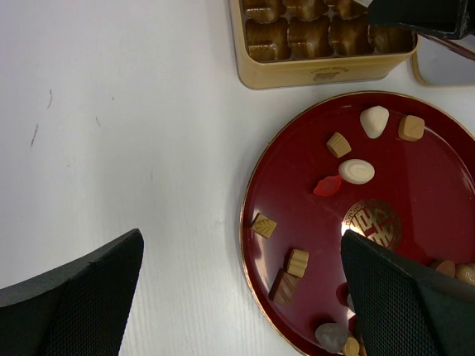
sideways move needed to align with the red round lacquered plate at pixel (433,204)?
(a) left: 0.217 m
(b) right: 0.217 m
b
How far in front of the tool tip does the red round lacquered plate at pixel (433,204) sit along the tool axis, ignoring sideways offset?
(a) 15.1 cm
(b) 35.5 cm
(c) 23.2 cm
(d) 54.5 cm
a
